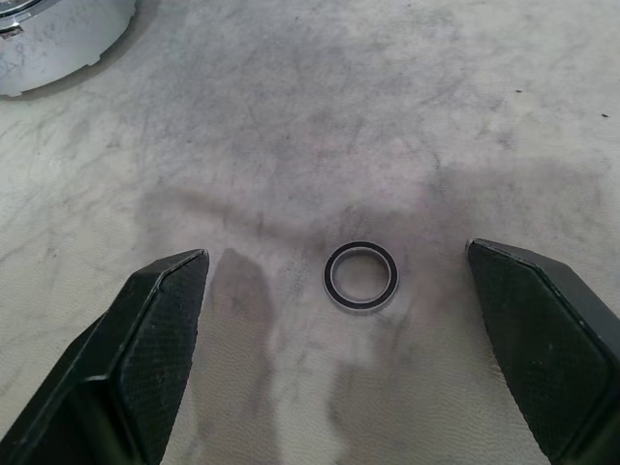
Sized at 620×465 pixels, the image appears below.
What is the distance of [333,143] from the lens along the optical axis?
133mm

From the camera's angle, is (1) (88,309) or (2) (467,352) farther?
(1) (88,309)

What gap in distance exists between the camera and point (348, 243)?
113 millimetres

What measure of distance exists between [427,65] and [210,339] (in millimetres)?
123

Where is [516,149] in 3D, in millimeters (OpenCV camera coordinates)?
(66, -27, 121)

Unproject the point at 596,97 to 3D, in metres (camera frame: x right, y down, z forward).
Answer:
(0.095, -0.045, 0.125)

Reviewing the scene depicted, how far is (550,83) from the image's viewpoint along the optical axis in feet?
0.429

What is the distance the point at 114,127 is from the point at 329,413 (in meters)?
0.134

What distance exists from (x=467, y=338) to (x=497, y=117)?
7.6 cm

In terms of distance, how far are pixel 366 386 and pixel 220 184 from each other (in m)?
0.080

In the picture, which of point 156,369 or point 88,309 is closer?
point 156,369

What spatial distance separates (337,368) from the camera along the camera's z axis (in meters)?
0.098

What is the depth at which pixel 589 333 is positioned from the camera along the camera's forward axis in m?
0.060

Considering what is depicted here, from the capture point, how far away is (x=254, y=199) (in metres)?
0.127

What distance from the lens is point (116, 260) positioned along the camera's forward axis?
0.405ft

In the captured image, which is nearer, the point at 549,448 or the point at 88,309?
the point at 549,448

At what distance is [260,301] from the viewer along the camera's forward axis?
0.109 meters

